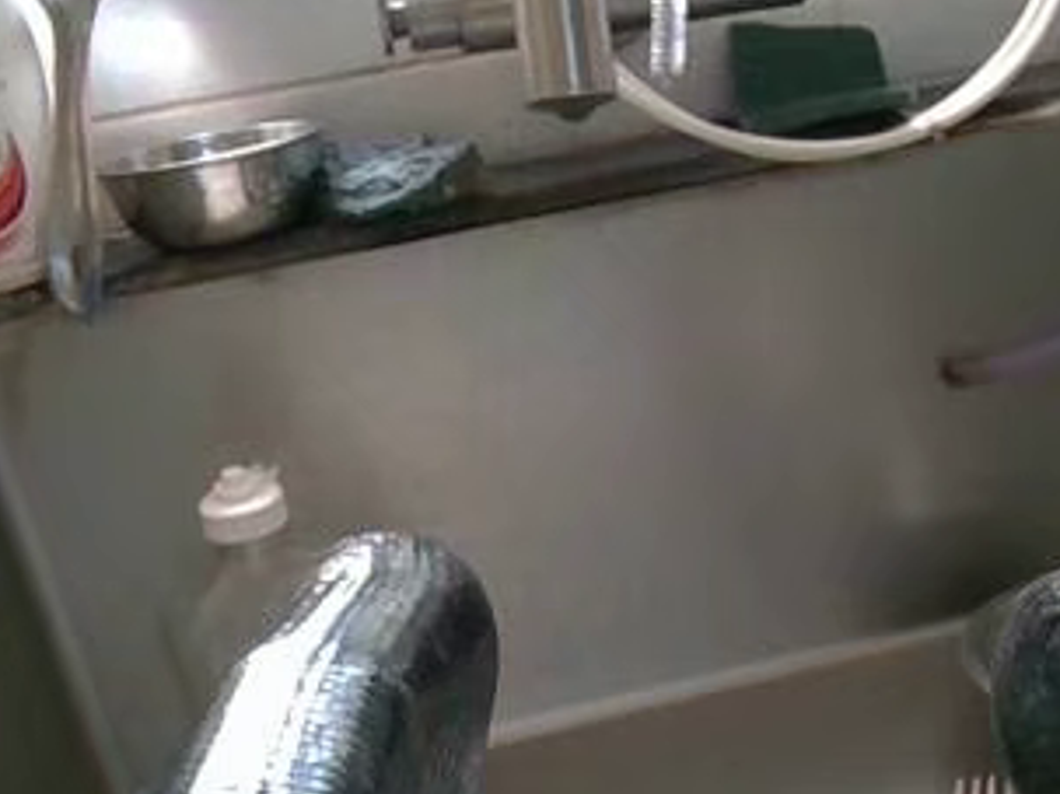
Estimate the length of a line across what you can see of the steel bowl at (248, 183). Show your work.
Actual size ≈ 7.5 cm
Opposite edges: (118, 207), (325, 170)
Apparent size = √((325 - 118)² + (207 - 170)²) = 210 px
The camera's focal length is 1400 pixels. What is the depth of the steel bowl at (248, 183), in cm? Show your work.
Distance = focal length × actual size / apparent size = 1400 × 7.5 / 210 = 50.0 cm
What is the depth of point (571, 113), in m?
0.352
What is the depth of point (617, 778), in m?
0.571
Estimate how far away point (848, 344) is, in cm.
57.7
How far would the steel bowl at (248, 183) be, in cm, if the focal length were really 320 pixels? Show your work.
Distance = focal length × actual size / apparent size = 320 × 7.5 / 210 = 11.4 cm
